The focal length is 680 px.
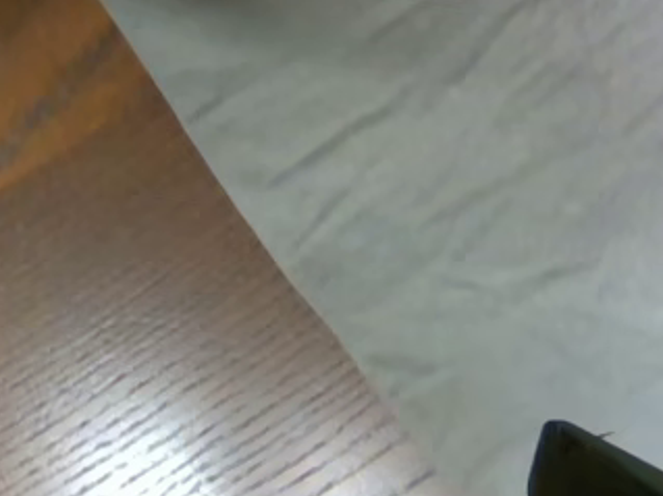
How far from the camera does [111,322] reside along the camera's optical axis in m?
0.208

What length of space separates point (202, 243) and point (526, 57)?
109 mm

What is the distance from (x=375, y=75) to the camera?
0.658ft

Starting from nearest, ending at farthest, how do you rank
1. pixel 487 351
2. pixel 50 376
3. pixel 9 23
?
pixel 9 23 < pixel 50 376 < pixel 487 351

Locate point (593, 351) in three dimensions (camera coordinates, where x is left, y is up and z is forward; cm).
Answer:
(-8.1, -3.3, 23.6)

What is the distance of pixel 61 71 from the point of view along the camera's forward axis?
7.47 inches

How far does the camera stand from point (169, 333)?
0.697ft

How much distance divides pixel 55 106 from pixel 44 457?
0.380 feet

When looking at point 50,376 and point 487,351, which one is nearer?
point 50,376

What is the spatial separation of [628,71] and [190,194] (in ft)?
0.429

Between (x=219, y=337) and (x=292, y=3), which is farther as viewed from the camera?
(x=219, y=337)

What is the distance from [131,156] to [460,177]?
9.9 centimetres

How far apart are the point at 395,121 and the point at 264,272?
0.061 m

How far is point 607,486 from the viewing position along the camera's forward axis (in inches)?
3.45

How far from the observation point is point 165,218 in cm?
20.5

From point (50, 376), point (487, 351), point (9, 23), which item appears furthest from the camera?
point (487, 351)

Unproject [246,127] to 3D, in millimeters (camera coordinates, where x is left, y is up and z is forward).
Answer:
(26, 36, 201)

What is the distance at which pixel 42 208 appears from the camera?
0.644 feet

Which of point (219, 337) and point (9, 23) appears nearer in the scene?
point (9, 23)

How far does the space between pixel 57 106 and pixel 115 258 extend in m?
0.050

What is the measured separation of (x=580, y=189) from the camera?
220 millimetres

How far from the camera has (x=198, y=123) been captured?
200mm

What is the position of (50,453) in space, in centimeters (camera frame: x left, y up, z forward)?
(9.3, -6.9, 21.2)
